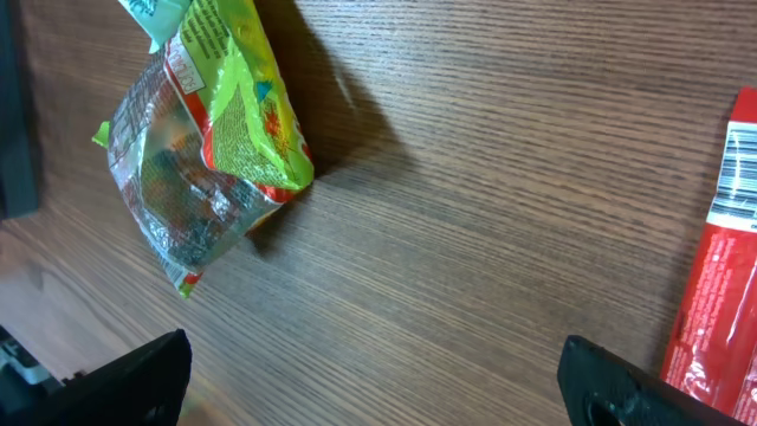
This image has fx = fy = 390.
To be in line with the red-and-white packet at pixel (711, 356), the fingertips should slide 12 centimetres right.
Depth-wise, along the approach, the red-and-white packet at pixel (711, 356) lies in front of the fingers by 3 centimetres.
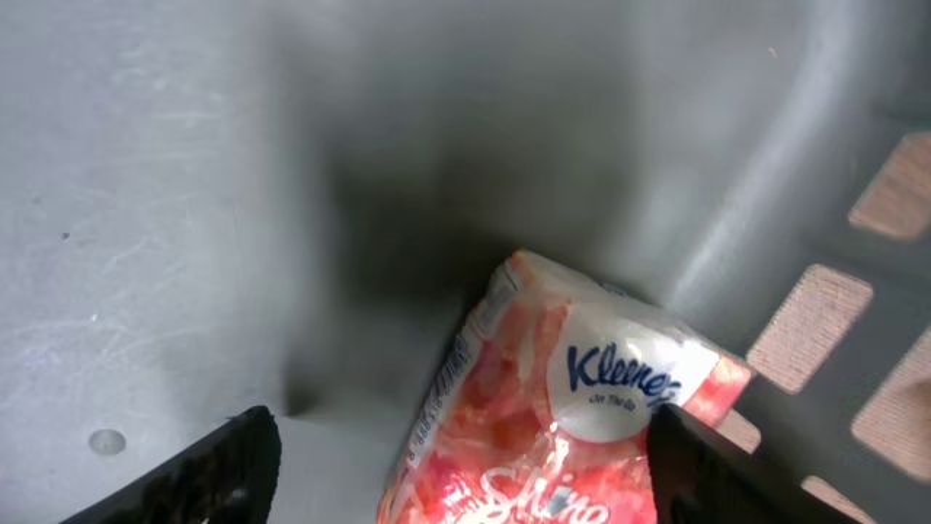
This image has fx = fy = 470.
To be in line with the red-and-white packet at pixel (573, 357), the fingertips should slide 2 centimetres right.
